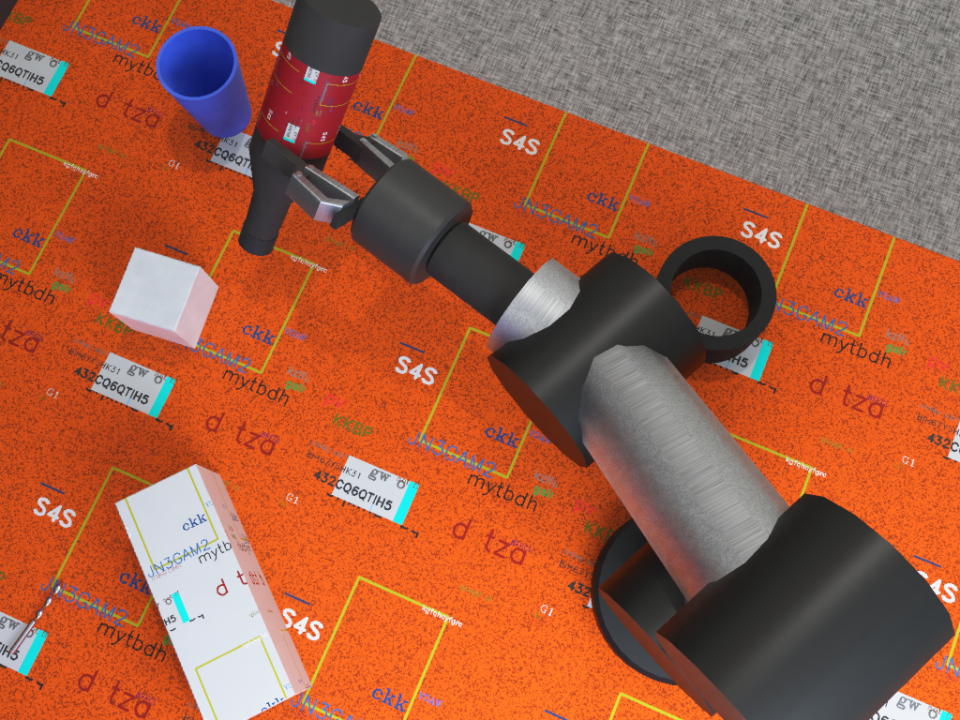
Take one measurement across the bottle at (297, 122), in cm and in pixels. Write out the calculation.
Real span ≈ 5.7 cm
Edges: (261, 110), (336, 135)
Span in the image = √((336 - 261)² + (135 - 110)²) = 79 px
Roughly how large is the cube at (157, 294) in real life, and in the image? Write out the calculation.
Real span ≈ 7.7 cm
Edges: (121, 280), (207, 313)
Span in the image = √((207 - 121)² + (313 - 280)²) = 92 px
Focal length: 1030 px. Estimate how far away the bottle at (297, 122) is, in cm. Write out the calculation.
Distance = focal length × real span / span in the image = 1030 × 5.7 / 79 = 74.3 cm
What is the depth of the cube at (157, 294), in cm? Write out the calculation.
Distance = focal length × real span / span in the image = 1030 × 7.7 / 92 = 86.2 cm
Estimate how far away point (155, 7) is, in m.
1.00
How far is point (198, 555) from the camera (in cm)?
80.2
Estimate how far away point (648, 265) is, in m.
0.92
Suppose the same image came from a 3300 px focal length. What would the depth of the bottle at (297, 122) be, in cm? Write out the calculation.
Distance = focal length × real span / span in the image = 3300 × 5.7 / 79 = 238.1 cm
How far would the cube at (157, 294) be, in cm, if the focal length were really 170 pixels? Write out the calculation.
Distance = focal length × real span / span in the image = 170 × 7.7 / 92 = 14.2 cm
